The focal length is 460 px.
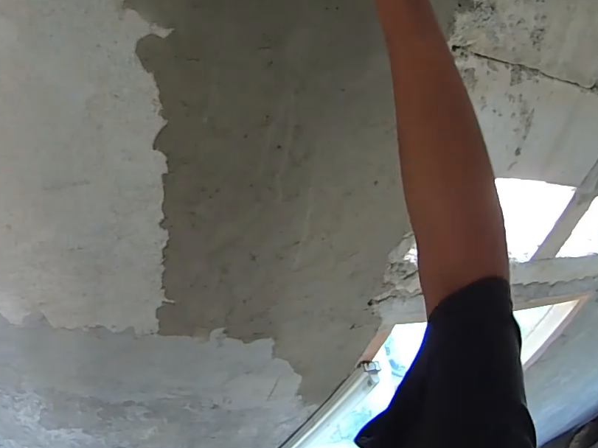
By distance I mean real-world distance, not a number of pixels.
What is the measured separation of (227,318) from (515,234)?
0.698m

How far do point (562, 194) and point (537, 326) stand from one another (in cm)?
44.1

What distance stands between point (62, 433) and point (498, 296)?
128.8cm

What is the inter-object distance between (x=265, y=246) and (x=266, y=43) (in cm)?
32.9

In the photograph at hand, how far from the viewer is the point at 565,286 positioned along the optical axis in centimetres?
105.8

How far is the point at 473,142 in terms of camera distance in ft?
1.058

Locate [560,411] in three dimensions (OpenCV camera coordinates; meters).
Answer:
(1.454, 1.027, 1.997)

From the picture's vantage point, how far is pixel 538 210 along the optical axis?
3.714 ft

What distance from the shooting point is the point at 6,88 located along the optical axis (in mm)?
431

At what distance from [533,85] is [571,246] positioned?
1.933ft

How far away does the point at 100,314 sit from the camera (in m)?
0.758

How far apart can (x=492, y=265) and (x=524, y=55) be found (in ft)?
1.333

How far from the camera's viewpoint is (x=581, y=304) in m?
1.169

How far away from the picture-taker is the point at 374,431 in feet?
1.065

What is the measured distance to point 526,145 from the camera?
2.273ft

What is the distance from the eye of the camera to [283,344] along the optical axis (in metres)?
0.914

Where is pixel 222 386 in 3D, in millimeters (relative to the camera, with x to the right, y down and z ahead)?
(-162, 385, 1010)

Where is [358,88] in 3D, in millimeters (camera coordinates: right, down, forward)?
(78, -163, 541)
